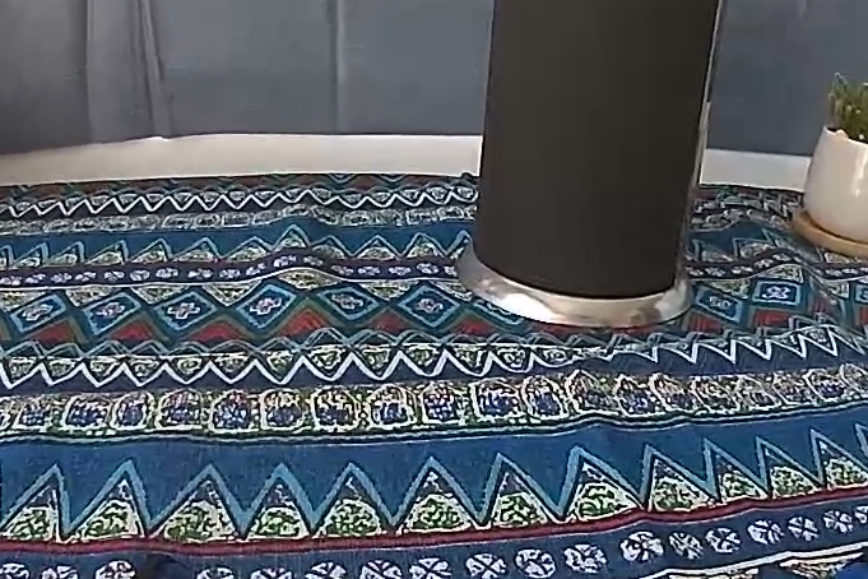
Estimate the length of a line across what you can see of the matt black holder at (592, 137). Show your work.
Actual size ≈ 10.0 cm
Opposite edges: (483, 126), (701, 151)
Apparent size = √((701 - 483)² + (151 - 126)²) = 219 px
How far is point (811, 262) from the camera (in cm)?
47.1
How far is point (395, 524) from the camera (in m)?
0.220
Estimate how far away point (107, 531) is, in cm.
19.9
